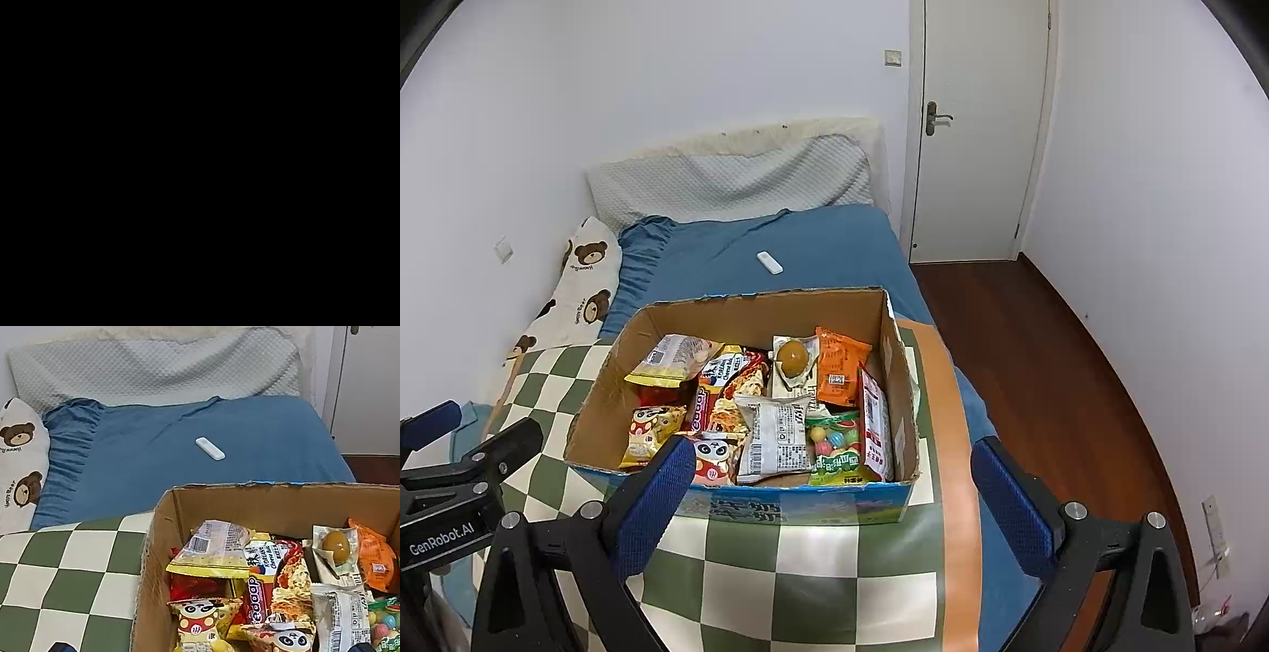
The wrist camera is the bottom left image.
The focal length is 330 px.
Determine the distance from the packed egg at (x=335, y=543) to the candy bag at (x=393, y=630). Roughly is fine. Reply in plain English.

I'd say 13 cm.

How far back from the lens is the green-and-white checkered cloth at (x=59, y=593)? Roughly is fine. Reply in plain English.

41 cm from the camera.

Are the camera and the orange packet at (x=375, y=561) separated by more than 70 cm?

No

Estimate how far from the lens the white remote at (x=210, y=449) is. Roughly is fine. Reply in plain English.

Maybe 128 cm.

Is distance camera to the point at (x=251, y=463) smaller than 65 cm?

No

